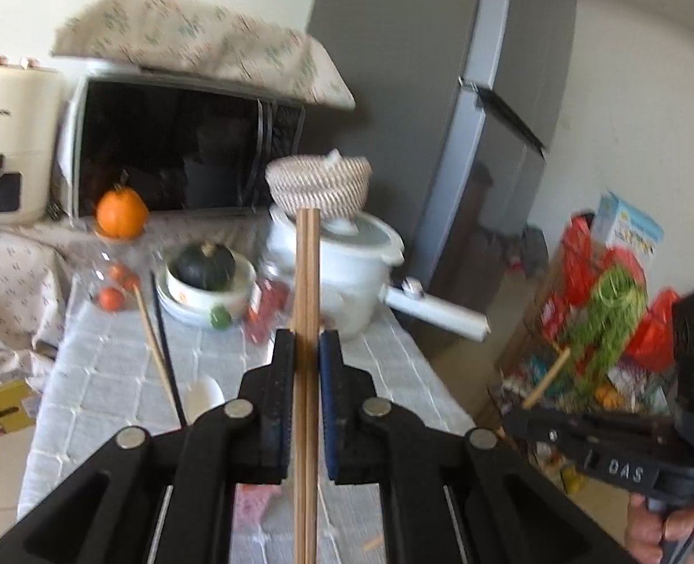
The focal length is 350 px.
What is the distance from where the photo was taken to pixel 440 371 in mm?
1129

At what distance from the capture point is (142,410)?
346 millimetres

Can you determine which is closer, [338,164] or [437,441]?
[437,441]

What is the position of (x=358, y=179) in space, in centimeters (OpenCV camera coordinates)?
(1.9, -15.9, 52.8)

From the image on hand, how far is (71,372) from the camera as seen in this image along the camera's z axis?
0.336 meters

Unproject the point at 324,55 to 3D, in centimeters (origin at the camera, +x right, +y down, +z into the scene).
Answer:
(-3.4, -45.0, 58.9)

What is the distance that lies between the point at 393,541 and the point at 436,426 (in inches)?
19.04

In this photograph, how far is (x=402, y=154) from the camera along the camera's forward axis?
734mm

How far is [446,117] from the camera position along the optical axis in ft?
2.112

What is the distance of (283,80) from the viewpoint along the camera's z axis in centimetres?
56.5

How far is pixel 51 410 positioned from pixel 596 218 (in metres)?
1.411

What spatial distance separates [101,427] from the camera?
29.9cm

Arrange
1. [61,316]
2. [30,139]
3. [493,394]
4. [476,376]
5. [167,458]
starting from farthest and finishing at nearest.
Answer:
[476,376] > [493,394] > [61,316] > [30,139] > [167,458]

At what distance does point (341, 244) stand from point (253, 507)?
37.3 cm

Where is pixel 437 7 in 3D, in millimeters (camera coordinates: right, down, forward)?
(225, -598, 579)

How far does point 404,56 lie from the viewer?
26.34 inches

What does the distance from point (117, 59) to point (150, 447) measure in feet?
1.696

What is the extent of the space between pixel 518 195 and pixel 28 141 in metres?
1.287

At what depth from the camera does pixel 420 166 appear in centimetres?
70.9

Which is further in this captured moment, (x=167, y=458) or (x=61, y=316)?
(x=61, y=316)

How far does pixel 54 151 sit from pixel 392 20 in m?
0.801

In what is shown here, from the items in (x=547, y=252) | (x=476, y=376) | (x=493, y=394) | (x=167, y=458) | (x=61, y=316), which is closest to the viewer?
(x=167, y=458)

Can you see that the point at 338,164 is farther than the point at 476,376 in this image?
No
